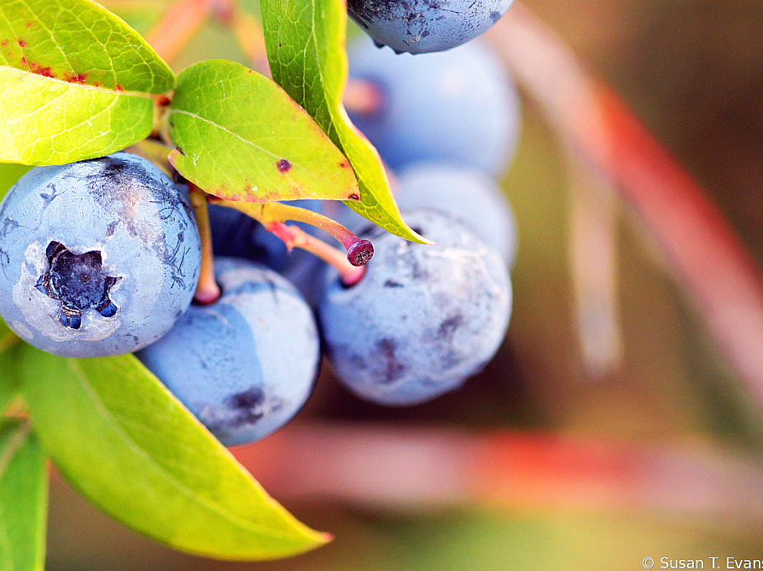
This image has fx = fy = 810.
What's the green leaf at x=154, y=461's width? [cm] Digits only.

0.9

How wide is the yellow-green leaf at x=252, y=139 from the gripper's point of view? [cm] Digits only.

0.7

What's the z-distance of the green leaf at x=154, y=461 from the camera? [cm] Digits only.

5.6

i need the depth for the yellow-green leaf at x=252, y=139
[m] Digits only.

0.045

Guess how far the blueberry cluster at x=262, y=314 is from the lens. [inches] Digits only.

2.2

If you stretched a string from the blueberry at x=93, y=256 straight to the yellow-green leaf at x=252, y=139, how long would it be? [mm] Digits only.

11

